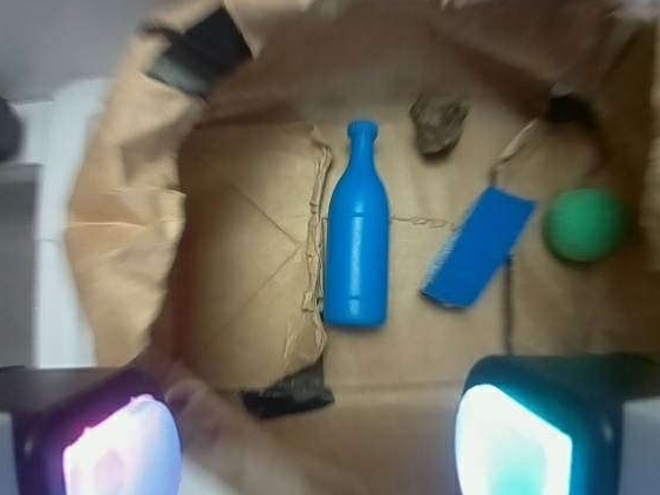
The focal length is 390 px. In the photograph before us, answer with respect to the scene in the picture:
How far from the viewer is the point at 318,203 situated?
223mm

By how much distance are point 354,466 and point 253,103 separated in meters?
0.22

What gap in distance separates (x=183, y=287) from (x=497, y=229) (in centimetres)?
17.6

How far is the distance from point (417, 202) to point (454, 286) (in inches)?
2.23

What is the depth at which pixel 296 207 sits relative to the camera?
0.23 metres

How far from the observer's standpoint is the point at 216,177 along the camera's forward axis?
227 millimetres

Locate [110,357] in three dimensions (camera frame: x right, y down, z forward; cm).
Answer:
(-6.2, 3.1, 10.3)

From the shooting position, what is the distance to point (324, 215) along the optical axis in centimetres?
22.6

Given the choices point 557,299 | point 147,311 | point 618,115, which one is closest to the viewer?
point 147,311

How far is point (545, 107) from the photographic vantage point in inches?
9.47

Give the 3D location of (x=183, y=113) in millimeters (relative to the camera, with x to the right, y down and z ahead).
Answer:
(-50, -46, 129)

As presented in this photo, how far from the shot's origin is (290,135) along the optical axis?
0.743ft

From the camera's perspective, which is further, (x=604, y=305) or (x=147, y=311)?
(x=604, y=305)

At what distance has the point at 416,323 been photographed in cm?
22.0

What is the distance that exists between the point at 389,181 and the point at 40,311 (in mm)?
223

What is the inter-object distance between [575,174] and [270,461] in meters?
0.24

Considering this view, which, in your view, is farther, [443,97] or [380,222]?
[443,97]

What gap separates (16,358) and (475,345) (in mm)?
332

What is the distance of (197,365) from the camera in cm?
21.0

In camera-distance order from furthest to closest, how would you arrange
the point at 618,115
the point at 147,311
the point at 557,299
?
the point at 557,299, the point at 618,115, the point at 147,311

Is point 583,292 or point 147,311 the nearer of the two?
point 147,311

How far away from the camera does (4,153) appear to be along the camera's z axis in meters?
0.23

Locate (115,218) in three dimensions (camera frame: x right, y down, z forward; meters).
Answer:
(-0.075, -0.010, 0.129)
